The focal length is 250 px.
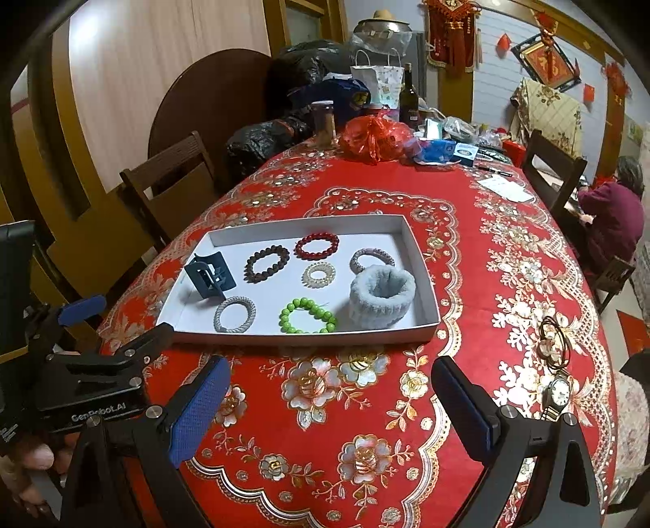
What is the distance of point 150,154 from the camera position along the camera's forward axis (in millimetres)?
755

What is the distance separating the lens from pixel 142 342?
123mm

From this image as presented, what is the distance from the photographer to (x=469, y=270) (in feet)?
1.06

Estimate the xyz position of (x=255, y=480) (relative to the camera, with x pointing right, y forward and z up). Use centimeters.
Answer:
(-6.4, 17.4, -17.6)

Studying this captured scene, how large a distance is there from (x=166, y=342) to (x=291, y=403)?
0.442 ft

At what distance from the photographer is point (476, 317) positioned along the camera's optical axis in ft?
0.88

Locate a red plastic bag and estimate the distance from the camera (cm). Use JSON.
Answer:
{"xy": [372, 135], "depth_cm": 61.8}

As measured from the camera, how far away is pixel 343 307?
300 mm

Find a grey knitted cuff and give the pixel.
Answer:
(382,298)

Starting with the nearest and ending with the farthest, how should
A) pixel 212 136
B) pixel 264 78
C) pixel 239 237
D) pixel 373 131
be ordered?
1. pixel 239 237
2. pixel 373 131
3. pixel 212 136
4. pixel 264 78

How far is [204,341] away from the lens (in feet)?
0.90

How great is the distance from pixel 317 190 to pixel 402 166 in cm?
26.5

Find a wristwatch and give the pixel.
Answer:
(555, 396)

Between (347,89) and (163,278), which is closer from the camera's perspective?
(163,278)

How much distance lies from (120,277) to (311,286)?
78.2 centimetres

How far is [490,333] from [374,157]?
1.841 feet

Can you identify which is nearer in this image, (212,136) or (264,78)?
(212,136)

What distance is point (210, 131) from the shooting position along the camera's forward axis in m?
0.94

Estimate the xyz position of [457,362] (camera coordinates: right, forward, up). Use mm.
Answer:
(140, 234, -79)

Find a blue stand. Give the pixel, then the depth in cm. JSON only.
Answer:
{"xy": [210, 276], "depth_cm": 30.2}

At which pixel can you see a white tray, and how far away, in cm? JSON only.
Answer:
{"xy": [422, 267], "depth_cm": 29.5}

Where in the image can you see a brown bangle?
[554,343]

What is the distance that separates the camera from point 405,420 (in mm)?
202
